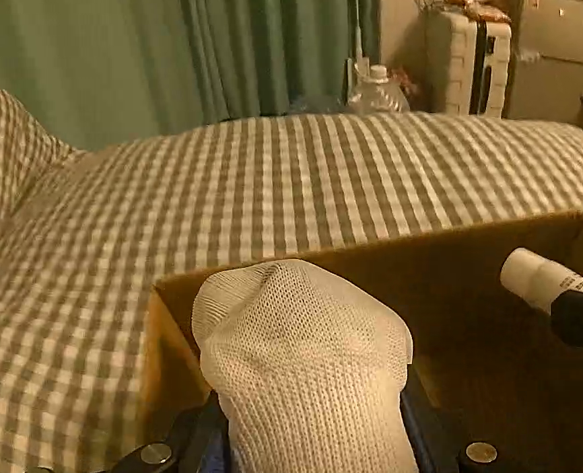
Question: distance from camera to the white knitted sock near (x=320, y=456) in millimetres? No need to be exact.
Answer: 70

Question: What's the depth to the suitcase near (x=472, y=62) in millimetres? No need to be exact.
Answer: 1432

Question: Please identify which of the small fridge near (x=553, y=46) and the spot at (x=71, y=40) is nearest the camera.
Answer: spot at (x=71, y=40)

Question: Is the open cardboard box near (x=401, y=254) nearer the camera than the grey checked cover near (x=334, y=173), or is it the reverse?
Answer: open cardboard box

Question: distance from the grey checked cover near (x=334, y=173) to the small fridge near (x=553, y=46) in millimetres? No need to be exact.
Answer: 1617

